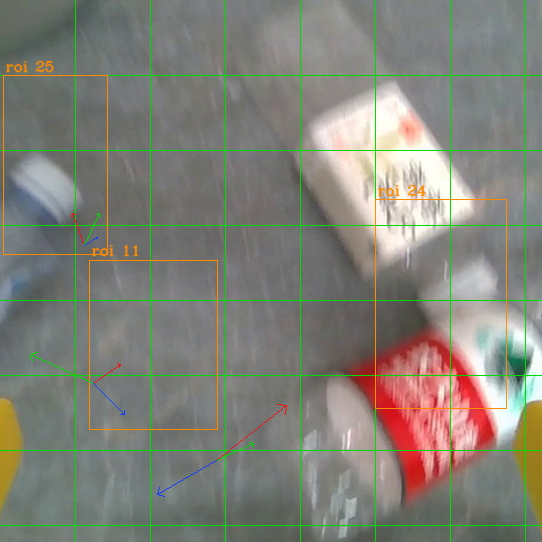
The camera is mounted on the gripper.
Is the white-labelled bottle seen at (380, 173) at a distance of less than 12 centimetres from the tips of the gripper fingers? nope
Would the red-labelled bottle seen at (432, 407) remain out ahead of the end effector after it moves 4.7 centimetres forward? yep
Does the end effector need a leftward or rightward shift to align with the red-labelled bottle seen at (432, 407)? right
